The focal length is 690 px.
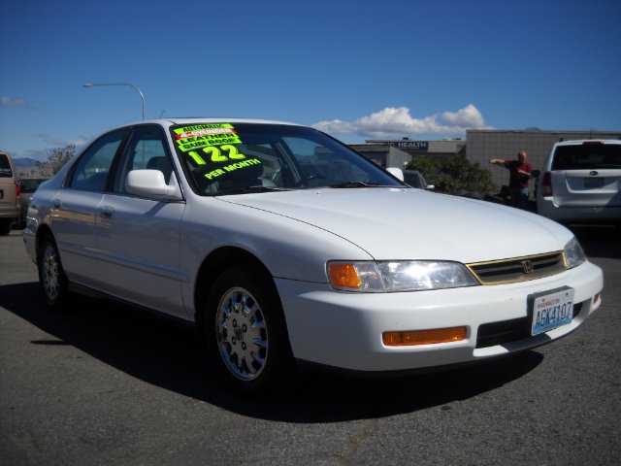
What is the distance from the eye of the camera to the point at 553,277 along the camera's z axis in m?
3.46

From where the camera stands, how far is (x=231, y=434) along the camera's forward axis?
3.09 m

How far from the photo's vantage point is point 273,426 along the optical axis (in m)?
3.17

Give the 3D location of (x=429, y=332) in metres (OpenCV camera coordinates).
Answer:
(0.51, 0.43, 2.98)

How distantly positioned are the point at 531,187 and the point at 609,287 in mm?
38694

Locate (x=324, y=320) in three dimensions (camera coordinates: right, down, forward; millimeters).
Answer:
(61, 383, 3021)

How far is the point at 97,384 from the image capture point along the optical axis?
3.85 metres

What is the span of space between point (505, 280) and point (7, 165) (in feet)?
44.6

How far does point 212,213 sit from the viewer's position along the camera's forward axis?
3719 mm

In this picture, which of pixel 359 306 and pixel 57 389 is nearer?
pixel 359 306

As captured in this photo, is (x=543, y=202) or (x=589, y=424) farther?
(x=543, y=202)

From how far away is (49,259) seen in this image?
5758 millimetres

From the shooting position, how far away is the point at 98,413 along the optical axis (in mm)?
3406

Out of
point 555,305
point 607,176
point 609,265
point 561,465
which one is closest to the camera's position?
point 561,465

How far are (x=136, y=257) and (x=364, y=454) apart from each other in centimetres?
208

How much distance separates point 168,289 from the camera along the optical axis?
4.02 metres

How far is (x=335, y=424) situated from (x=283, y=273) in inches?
28.9

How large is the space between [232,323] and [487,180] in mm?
37778

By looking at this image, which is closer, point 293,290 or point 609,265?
point 293,290

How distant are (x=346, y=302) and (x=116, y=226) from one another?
2.09m

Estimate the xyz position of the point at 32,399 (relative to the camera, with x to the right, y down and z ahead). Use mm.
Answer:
(-1456, 871, 3623)

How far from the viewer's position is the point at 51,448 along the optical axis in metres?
2.99

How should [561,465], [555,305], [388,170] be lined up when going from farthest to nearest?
[388,170] → [555,305] → [561,465]
